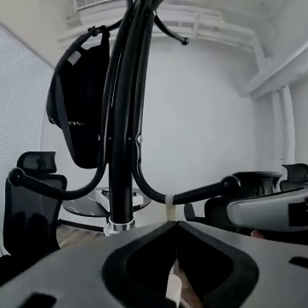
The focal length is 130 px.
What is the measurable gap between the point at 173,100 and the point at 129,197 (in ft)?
5.343

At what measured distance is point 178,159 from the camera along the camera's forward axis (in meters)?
1.527

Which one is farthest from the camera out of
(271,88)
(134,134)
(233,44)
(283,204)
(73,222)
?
(73,222)

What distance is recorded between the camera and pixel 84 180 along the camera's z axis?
63.73 inches

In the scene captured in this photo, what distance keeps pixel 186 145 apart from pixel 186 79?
91.9 cm

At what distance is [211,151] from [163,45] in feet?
5.761

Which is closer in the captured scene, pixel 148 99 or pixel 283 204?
pixel 283 204

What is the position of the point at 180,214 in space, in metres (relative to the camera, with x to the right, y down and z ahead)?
(0.323, 0.761, 1.497)

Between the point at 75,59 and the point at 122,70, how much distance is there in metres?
0.137

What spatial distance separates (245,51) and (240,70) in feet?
1.297

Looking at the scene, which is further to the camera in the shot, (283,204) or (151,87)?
(151,87)

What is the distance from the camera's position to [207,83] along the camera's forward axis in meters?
1.519

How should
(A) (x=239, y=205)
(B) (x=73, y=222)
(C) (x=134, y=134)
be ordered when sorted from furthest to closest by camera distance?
(B) (x=73, y=222)
(C) (x=134, y=134)
(A) (x=239, y=205)

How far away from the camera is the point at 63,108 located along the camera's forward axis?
14.3cm

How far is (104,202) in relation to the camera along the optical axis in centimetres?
82.3

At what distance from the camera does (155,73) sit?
5.397 ft

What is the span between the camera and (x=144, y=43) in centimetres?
16.3

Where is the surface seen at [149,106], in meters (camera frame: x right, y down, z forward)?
(-0.069, -0.610, 1.620)

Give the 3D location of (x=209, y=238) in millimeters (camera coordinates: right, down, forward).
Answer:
(33, 53, 66)

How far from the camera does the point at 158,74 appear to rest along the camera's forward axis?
5.368 feet

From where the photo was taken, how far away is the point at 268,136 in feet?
4.483

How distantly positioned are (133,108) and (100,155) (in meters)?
0.072

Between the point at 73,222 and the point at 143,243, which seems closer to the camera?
the point at 143,243
